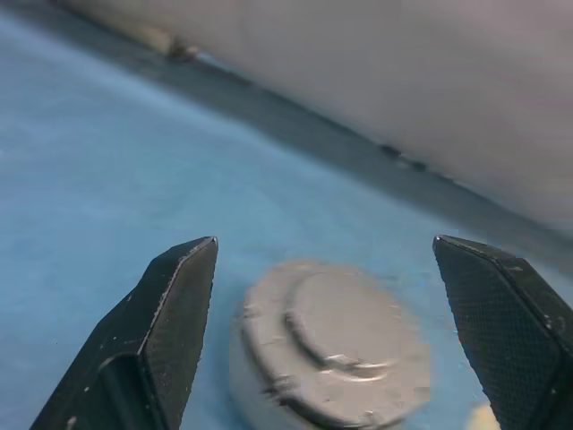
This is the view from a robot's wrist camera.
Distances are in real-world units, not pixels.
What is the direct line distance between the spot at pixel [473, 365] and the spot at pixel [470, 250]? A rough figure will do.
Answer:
3 cm.
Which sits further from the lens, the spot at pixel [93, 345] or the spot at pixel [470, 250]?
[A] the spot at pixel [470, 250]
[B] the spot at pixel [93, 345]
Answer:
A
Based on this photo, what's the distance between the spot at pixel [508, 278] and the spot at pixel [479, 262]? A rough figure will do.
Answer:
1 cm.
